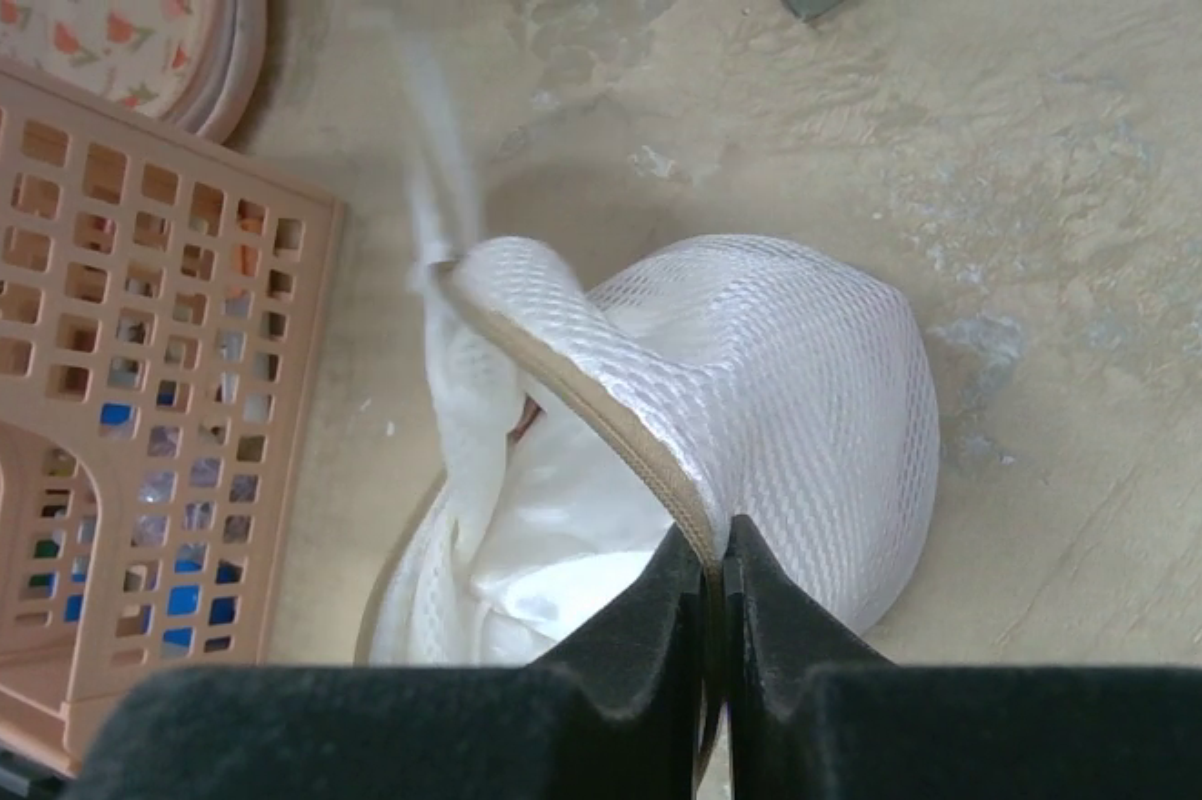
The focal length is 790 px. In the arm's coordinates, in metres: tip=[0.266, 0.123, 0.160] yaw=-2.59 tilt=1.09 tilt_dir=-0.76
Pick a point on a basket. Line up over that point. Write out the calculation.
Basket: pixel (137, 253)
Where the gripper would land: (814, 536)
Error right in the image ≈ -0.291 m
Error up in the image ≈ 0.121 m
Image right, in the arm's axes = (cos(yaw), sin(yaw)) = (cos(-2.59), sin(-2.59)) = (-0.852, -0.524)
Image up, in the arm's axes = (-sin(yaw), cos(yaw)) = (0.524, -0.852)
Move = error right * image right + error up * image up = -0.291 * (-0.852, -0.524) + 0.121 * (0.524, -0.852) = (0.311, 0.049) m
Goal = tip + move = (0.266, 0.123) + (0.311, 0.049) = (0.577, 0.172) m
Length of the move = sqrt(0.311^2 + 0.049^2) = 0.315 m
Lined up to begin with (within 0.02 m)? 0.315 >= 0.02, so no
